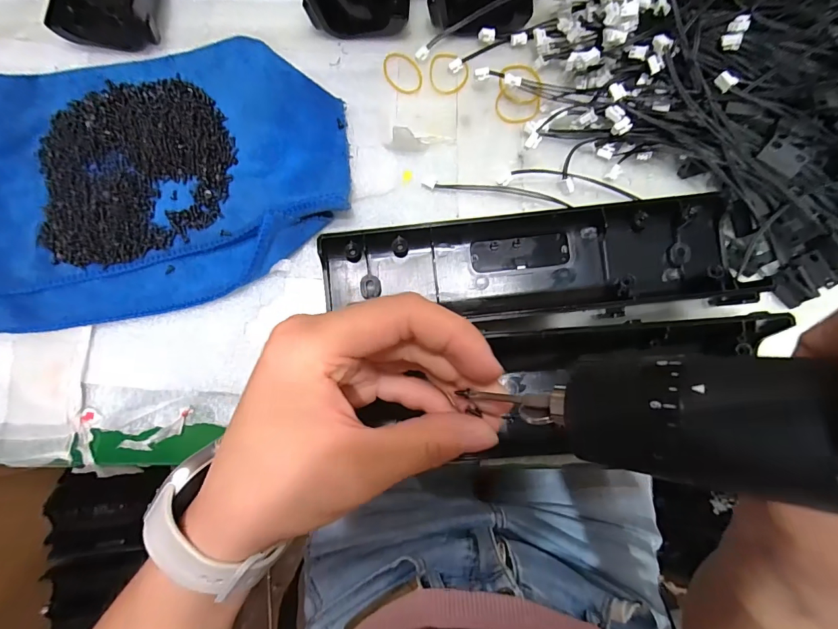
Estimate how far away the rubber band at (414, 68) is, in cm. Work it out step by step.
Endpoints: (402, 53), (403, 94)
Actual size ≈ 2.8 cm
Apparent size = √((403 - 402)² + (94 - 53)²) = 41 px
Focal length ≈ 420 px
Distance = focal length × actual size / apparent size = 420 × 2.8 / 41 = 28.7 cm
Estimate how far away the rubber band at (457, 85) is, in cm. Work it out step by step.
Endpoints: (448, 52), (448, 95)
Actual size ≈ 3.0 cm
Apparent size = 95 - 52 = 43 px
Distance = focal length × actual size / apparent size = 420 × 3.0 / 43 = 29.3 cm
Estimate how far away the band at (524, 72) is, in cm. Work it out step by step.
Endpoints: (499, 82), (541, 82)
Actual size ≈ 3.0 cm
Apparent size = 541 - 499 = 42 px
Distance = focal length × actual size / apparent size = 420 × 3.0 / 42 = 30.0 cm
